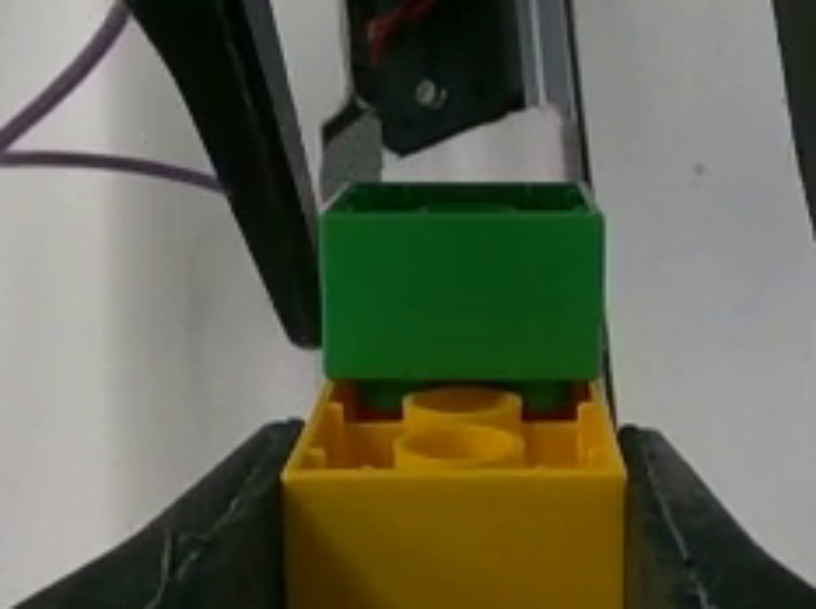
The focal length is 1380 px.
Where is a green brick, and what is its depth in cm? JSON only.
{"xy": [464, 288], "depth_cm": 15.3}
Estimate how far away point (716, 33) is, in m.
0.490
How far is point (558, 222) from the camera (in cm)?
15.1
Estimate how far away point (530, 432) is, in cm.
14.9
